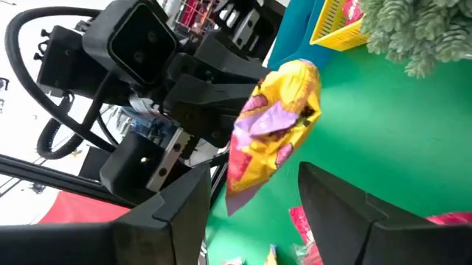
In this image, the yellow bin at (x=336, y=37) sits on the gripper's right.
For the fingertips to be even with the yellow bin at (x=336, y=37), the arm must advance 11.5 inches.
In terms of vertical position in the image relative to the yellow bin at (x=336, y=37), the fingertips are further down.
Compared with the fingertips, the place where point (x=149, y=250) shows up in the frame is lower.
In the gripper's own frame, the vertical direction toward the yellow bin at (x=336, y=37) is up.
